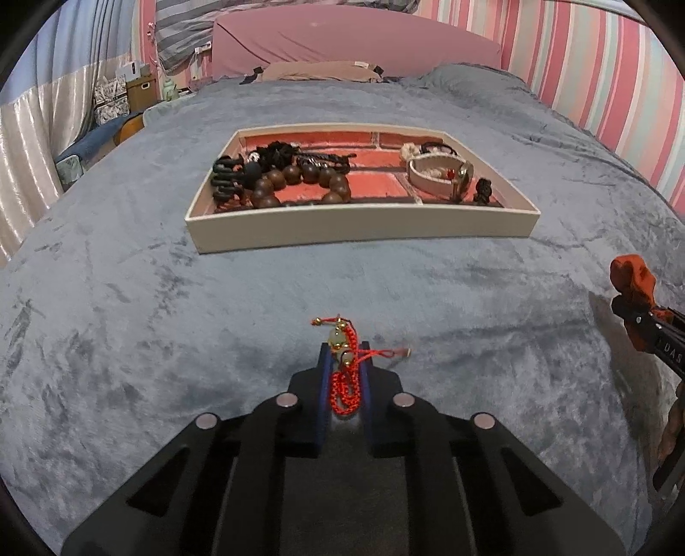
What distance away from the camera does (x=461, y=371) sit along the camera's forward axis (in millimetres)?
135

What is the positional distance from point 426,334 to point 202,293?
0.149 m

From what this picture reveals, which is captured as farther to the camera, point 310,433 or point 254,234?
point 254,234

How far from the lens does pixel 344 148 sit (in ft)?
1.157

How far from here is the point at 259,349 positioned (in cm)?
14.0

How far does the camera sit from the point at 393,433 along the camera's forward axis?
0.066m

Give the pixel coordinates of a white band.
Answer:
[433, 180]

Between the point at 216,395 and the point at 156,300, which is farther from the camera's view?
the point at 156,300

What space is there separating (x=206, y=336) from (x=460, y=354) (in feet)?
0.503

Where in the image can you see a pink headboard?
[343,43]

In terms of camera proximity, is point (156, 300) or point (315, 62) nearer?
point (156, 300)

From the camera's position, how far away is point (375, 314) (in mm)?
161

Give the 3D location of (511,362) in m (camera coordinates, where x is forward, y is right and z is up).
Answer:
(0.139, 0.108, -0.053)

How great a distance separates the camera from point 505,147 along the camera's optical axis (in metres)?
0.501

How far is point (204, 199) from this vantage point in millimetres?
204

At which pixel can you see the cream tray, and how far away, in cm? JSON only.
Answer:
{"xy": [360, 227], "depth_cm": 19.7}

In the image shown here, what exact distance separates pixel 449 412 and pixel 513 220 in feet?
0.642

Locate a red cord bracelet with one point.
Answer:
(343, 385)

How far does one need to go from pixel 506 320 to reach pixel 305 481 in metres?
0.163

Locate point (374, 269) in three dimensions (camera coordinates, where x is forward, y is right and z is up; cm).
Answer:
(18.7, 2.2, 0.8)

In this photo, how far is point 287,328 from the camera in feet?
0.497
